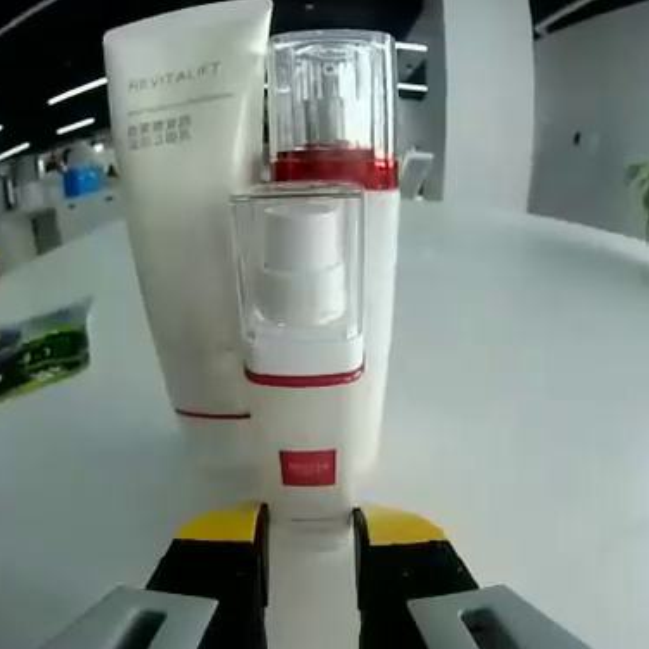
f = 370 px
From the camera's view, relative to the white tube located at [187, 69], the white bottle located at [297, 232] is on the right.
In this shot, the vertical image direction of the white tube with respect to the white bottle is up.
